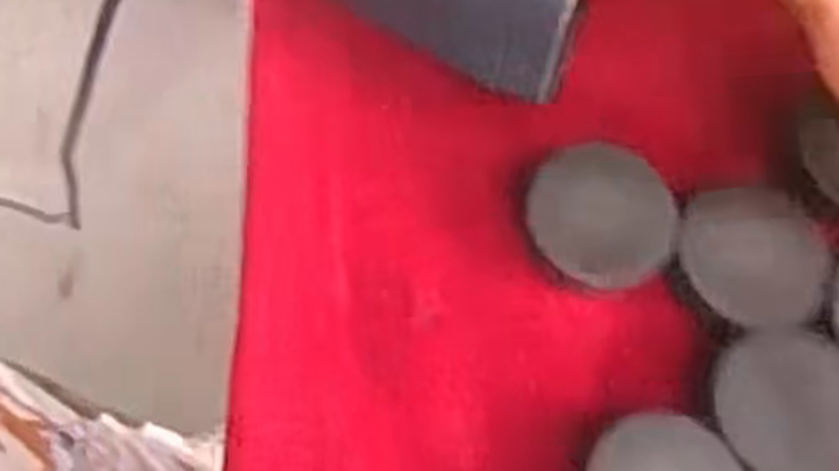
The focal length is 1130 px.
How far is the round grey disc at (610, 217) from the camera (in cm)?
25.4
